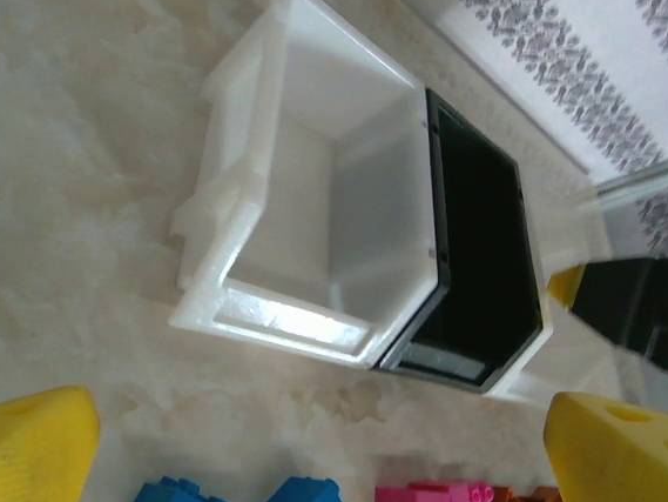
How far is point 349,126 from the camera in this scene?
333mm

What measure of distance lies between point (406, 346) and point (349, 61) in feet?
0.572

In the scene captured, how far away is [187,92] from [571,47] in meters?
0.533

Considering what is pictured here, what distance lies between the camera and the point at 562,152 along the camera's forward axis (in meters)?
0.760

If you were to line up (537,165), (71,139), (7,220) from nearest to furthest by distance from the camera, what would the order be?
(7,220) < (71,139) < (537,165)

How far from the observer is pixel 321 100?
31.0 cm

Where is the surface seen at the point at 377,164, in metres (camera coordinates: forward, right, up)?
(0.308, 0.029, 0.058)

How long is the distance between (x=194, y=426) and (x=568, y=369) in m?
0.334

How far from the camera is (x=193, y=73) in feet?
0.908

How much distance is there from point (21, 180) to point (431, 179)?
214 mm

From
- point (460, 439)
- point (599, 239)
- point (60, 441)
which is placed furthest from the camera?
point (599, 239)

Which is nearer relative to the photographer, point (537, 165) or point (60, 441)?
point (60, 441)

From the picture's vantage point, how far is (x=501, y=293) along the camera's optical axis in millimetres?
345

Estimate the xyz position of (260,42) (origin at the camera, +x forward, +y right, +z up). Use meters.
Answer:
(0.229, -0.037, 0.105)

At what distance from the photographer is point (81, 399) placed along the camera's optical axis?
8.8cm

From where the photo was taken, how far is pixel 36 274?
18.8 cm

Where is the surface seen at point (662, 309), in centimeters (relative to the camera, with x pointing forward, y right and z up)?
(27.5, 19.2, -3.4)

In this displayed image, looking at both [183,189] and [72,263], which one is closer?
[72,263]

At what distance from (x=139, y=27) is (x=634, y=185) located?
2.837 ft

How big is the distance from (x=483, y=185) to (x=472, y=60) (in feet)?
1.002

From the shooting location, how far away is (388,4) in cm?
48.1

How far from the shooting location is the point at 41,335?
0.601 feet

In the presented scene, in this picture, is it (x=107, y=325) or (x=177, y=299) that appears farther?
(x=177, y=299)
